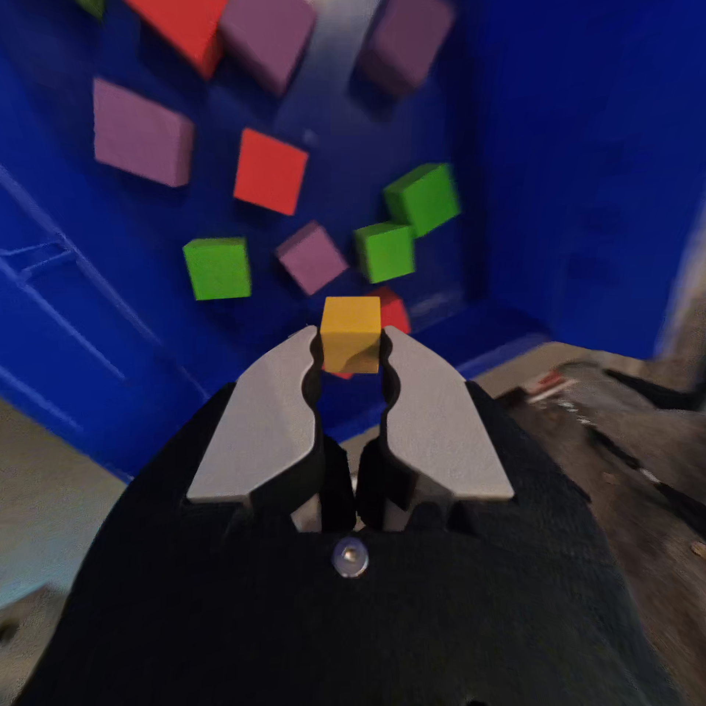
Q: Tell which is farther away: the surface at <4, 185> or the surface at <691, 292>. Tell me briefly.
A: Probably the surface at <691, 292>.
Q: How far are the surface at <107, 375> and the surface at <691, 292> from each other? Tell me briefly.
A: About 17.2in.
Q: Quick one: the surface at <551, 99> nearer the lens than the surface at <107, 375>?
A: no
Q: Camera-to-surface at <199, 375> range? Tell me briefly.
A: Roughly 5.7in.
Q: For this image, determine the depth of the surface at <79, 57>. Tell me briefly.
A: 4.4in, roughly.
